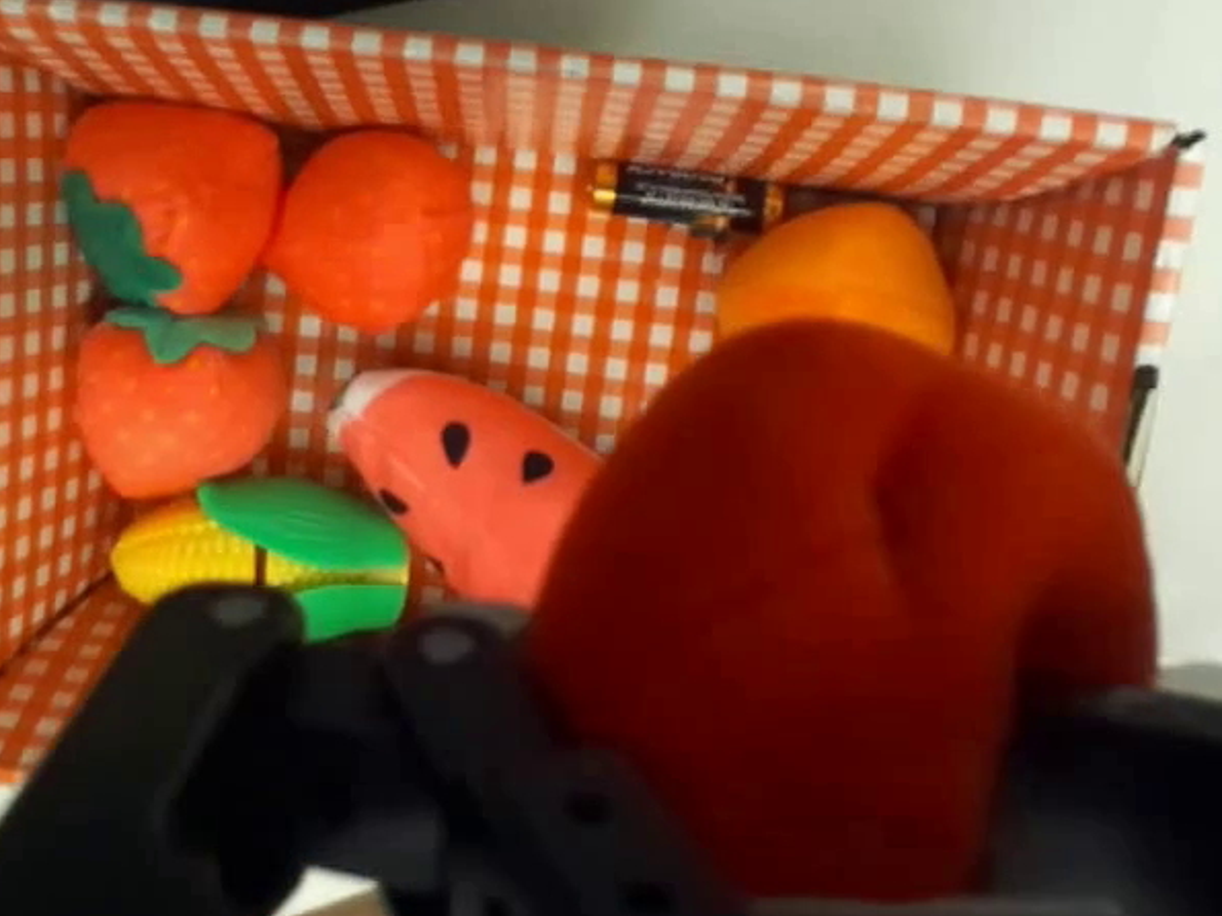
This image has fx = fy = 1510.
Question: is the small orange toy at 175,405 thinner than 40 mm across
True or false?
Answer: False.

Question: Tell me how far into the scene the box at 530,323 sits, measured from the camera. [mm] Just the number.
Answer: 397

